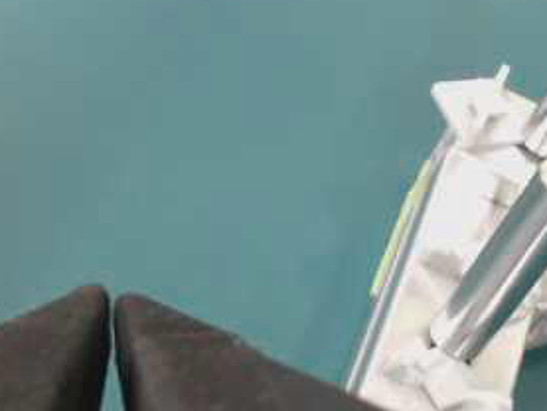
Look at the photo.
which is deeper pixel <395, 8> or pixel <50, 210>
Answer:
pixel <395, 8>
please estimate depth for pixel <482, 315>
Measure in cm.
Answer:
23.0 cm
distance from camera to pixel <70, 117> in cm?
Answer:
34.3 cm
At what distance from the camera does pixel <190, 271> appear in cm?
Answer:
31.2 cm
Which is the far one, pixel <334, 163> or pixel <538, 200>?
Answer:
pixel <334, 163>
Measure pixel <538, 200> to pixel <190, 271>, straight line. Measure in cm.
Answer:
12.1 cm
